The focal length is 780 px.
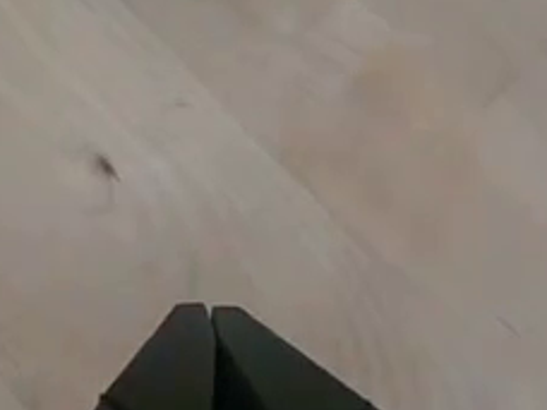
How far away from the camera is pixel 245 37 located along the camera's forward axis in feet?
0.693

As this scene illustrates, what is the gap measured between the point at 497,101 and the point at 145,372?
6.39 inches

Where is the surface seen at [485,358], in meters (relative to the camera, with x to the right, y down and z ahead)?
(0.053, 0.040, 0.212)

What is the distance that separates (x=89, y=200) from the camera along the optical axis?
0.665 feet

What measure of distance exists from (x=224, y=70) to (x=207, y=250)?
0.160 ft

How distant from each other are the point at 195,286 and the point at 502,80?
9.9 cm

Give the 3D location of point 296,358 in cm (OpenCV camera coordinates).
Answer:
(0.2, 1.7, 8.7)

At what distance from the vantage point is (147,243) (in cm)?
20.4

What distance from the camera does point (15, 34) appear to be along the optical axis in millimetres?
204

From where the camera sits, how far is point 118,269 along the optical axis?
0.202 metres

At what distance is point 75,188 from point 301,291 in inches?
2.59

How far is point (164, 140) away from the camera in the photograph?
20.6cm

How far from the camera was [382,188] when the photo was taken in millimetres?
212

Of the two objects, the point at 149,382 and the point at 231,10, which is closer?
the point at 149,382

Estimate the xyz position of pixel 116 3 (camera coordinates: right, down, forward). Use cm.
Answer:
(-4.3, -5.5, 20.8)

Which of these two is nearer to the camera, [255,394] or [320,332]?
[255,394]

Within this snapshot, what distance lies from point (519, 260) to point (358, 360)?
5.0cm

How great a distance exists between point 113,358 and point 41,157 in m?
0.057

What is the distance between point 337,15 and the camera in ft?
0.705

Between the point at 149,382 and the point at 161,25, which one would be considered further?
the point at 161,25

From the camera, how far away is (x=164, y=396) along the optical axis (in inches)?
2.90
